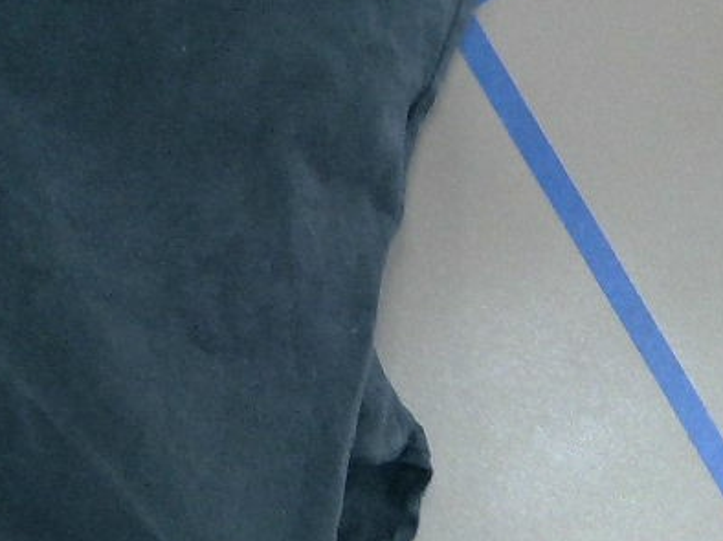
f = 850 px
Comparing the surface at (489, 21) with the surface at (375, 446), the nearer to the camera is the surface at (375, 446).
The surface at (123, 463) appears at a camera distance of 9.4 inches.
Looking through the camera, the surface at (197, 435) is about 9.5 inches away.
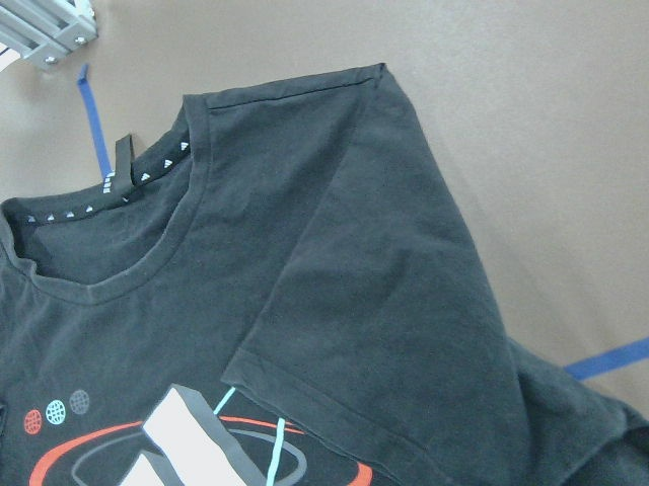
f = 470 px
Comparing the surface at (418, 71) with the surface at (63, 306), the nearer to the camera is the surface at (418, 71).
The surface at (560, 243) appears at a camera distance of 10.4 inches.
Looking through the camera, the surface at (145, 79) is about 14.9 inches away.
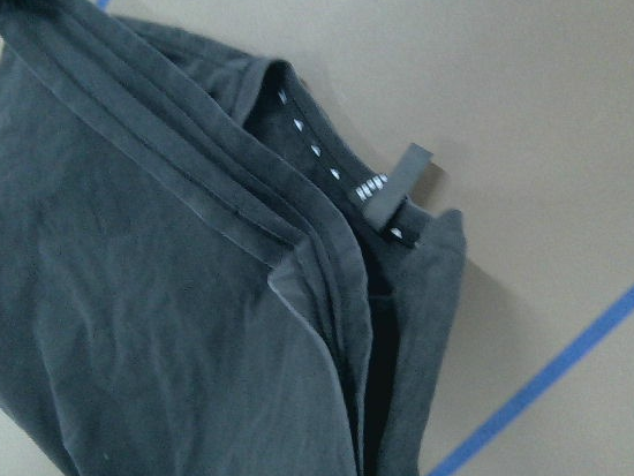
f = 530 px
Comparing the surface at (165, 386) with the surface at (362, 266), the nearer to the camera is the surface at (362, 266).
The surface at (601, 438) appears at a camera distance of 11.8 inches.
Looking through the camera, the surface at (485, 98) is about 12.3 inches away.
